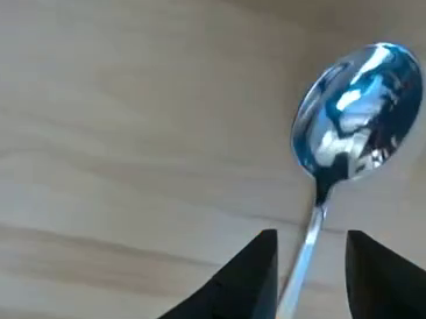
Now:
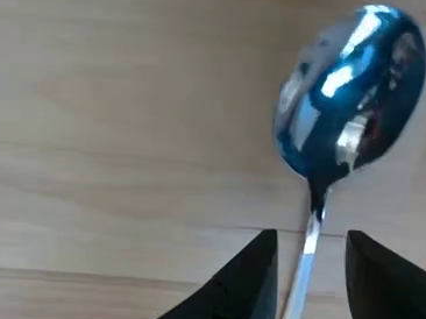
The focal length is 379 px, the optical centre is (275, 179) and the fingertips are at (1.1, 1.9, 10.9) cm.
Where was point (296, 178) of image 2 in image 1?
[305, 176]
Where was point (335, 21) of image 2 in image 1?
[352, 51]
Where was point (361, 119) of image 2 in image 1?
[366, 131]
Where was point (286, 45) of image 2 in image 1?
[309, 62]
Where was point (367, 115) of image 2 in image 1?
[371, 129]
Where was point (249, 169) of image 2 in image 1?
[264, 165]
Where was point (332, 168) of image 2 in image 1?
[337, 170]
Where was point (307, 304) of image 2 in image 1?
[304, 292]
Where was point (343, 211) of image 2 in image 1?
[344, 208]
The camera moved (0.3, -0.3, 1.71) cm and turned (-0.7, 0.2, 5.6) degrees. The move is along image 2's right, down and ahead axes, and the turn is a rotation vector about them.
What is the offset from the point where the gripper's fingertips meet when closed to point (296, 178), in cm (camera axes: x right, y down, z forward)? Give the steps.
Same point in image 1: (305, 176)
Lens distortion: small
With the camera's turn undone = (305, 176) rotated by (0.7, -0.2, -5.6) degrees = (303, 169)
Parallax in y = 169 − 178 = -9 px, too small to triangulate
Depth by eye ≈ 11.0 cm
Right of the camera = (x − centre x) × depth ÷ focal length = (296 − 275) × 11.0 ÷ 379 = 0.6 cm
Down from the camera = (y − centre y) × depth ÷ focal length = (178 − 179) × 11.0 ÷ 379 = 0.0 cm
From the fingertips = (right, down, depth) − fingertips = (0.6, 0.0, 11.0) − (1.1, 1.9, 10.9) = (-0.5, -1.9, 0.1) cm
If I closed now, would that point be between the fingertips? maybe
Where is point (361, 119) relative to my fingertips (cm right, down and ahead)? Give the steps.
Same point in image 1: (366, 131)
Lens distortion: small
With the camera's turn undone = (366, 131) rotated by (0.7, -0.2, -5.6) degrees = (359, 118)
Parallax in x = 359 − 361 = -2 px, too small to triangulate
Depth by eye ≈ 9.3 cm
Right of the camera = (x − centre x) × depth ÷ focal length = (361 − 275) × 9.3 ÷ 379 = 2.1 cm
Down from the camera = (y − centre y) × depth ÷ focal length = (119 − 179) × 9.3 ÷ 379 = -1.5 cm
From the fingertips = (right, down, depth) − fingertips = (2.1, -1.5, 9.3) − (1.1, 1.9, 10.9) = (1.0, -3.4, -1.6) cm
If I closed now, would that point be between the fingertips? no
